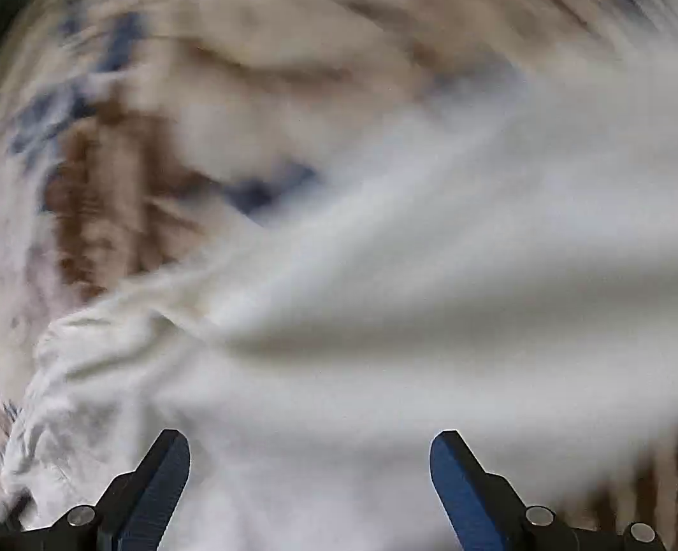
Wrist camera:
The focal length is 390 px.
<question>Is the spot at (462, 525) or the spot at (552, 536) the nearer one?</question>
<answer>The spot at (552, 536)</answer>
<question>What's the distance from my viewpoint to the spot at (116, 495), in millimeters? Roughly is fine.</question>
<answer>67 mm</answer>
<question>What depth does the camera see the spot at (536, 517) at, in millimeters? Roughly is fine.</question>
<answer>65 mm</answer>
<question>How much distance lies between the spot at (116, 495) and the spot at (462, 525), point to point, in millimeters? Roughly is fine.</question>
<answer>85 mm</answer>
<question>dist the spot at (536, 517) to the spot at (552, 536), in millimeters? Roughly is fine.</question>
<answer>7 mm</answer>
